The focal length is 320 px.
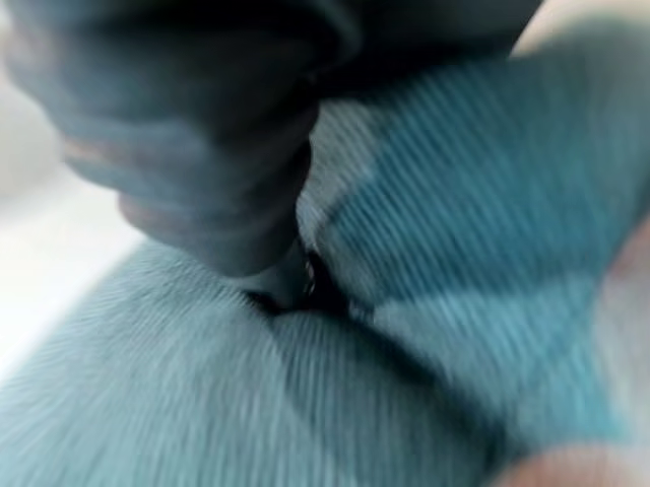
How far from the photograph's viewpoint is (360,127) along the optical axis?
7.3cm

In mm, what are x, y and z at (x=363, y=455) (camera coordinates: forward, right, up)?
(69, 11, -42)

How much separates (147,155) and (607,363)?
9.2cm

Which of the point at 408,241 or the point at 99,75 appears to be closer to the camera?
the point at 99,75

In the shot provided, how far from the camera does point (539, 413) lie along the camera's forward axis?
68 millimetres

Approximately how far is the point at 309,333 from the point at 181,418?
0.039 m

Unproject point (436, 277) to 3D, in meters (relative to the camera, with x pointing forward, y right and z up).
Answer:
(0.077, 0.030, -0.004)

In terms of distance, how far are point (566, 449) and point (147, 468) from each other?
0.087 m

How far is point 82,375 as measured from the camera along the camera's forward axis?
0.325 feet

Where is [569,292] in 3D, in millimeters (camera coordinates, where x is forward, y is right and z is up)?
(66, 53, -7)

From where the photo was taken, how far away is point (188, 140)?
4.7 cm

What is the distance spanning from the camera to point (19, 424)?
0.291 ft

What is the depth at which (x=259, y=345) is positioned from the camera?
0.094m

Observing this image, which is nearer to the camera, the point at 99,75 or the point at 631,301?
the point at 99,75

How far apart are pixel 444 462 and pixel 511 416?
18 mm

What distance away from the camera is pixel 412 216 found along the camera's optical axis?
0.244 ft

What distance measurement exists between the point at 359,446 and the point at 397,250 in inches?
1.79

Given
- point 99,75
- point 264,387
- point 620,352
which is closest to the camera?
point 99,75

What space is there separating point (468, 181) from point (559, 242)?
0.021 metres

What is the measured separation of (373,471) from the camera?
0.067 metres

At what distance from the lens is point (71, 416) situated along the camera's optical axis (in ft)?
0.286

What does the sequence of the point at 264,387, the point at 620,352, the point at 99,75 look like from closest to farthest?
the point at 99,75
the point at 620,352
the point at 264,387
